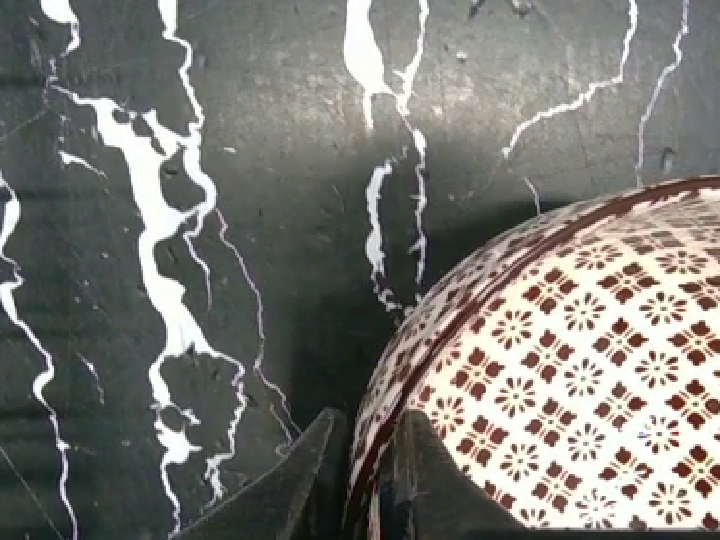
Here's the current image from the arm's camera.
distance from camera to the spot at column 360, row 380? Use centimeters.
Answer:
19.0 centimeters
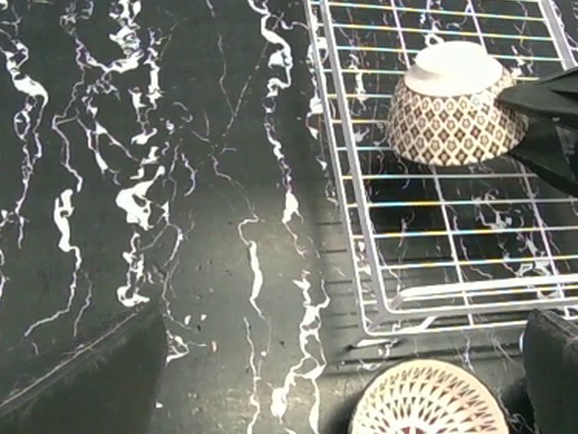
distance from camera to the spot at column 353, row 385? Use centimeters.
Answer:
45.7 centimeters
